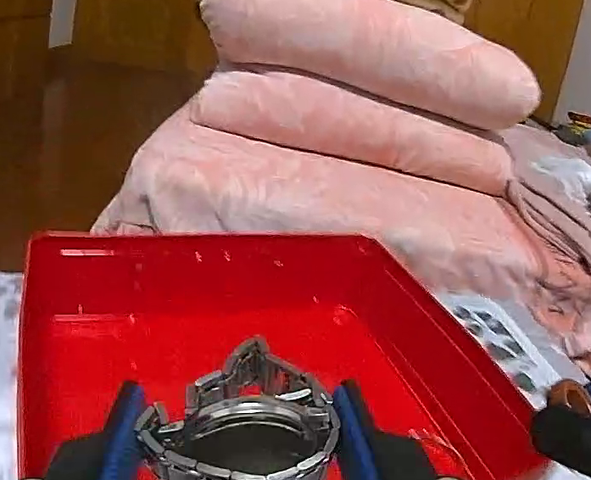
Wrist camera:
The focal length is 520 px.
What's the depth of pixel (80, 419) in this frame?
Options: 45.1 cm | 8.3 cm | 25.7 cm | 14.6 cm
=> 25.7 cm
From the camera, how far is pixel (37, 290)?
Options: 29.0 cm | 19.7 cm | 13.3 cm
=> 29.0 cm
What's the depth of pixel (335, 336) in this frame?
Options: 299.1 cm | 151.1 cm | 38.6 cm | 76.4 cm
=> 38.6 cm
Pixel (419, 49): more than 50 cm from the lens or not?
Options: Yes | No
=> Yes
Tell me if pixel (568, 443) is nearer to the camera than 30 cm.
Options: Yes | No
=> Yes
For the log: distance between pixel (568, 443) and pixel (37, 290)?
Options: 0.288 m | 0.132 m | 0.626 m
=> 0.288 m
